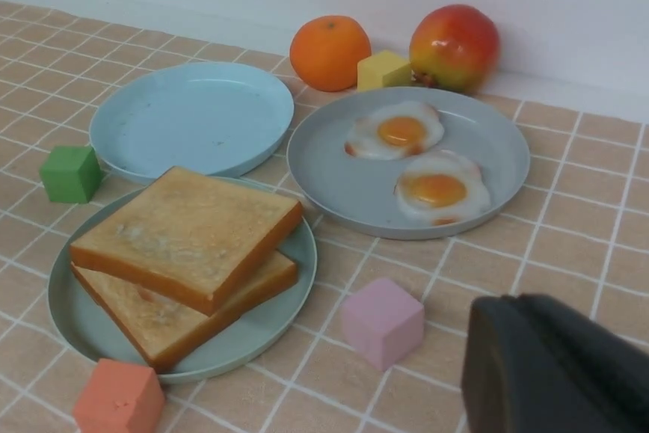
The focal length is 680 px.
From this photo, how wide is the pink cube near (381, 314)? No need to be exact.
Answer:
About 2 inches.
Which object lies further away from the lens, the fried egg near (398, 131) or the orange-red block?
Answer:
The fried egg.
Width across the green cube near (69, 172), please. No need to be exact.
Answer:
About 2 inches.
